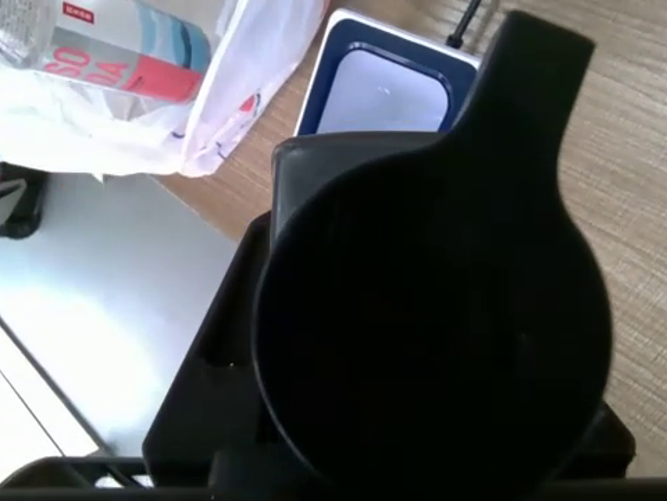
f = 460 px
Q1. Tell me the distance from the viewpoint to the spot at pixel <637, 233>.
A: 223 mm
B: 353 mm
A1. A

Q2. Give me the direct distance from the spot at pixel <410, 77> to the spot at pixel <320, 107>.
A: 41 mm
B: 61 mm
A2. B

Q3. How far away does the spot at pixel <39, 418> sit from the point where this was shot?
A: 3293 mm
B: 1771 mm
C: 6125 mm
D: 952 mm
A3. B

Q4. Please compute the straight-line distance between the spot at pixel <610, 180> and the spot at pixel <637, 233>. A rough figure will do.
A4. 28 mm

